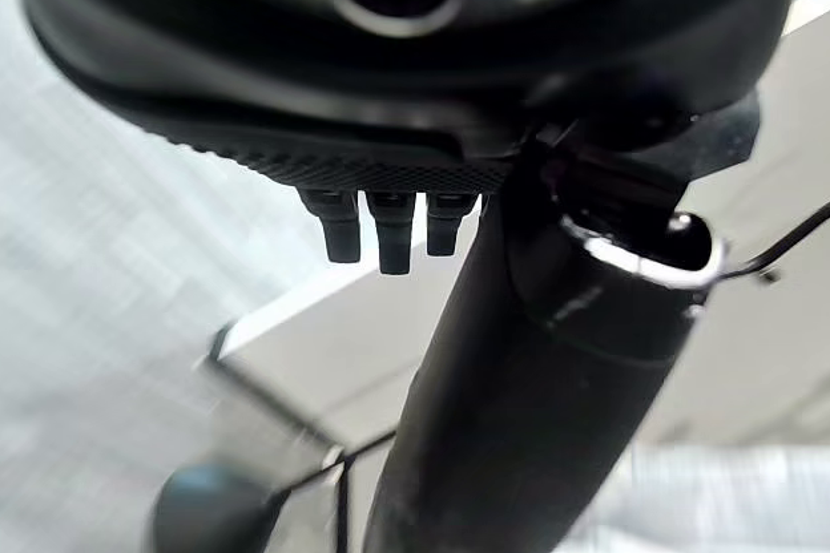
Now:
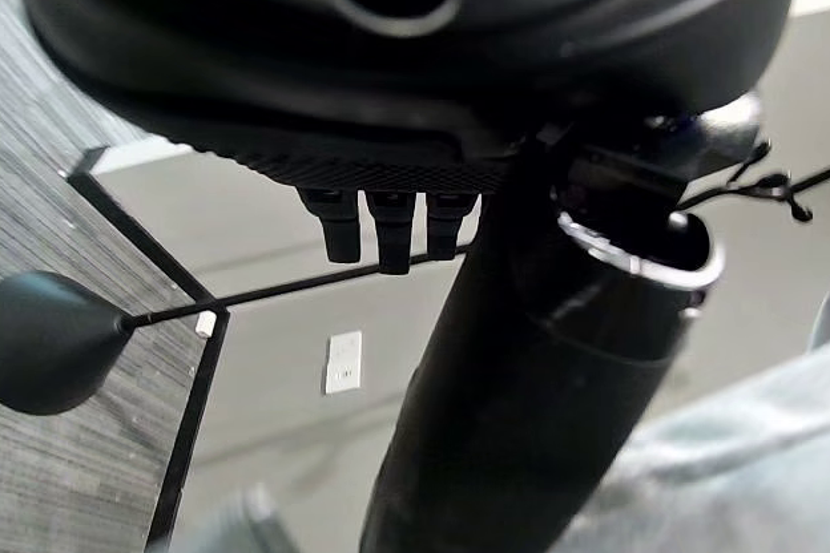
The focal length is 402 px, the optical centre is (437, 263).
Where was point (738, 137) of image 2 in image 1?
on the gripper
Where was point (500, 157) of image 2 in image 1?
on the gripper
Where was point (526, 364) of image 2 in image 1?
on the gripper
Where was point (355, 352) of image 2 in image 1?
hidden
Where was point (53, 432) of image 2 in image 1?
out of view
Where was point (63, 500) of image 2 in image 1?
out of view
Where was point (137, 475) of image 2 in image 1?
out of view
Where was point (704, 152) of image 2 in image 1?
on the gripper
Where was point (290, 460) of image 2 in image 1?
out of view
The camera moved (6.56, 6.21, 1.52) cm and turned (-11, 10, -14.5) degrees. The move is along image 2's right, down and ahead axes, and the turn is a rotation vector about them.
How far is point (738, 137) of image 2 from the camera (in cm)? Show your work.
Same point in image 1: it moves with the camera, so can't triangulate
Depth by eye: about 6.7 cm
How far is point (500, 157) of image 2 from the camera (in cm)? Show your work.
Same point in image 1: it moves with the camera, so can't triangulate
Depth by eye: about 6.5 cm
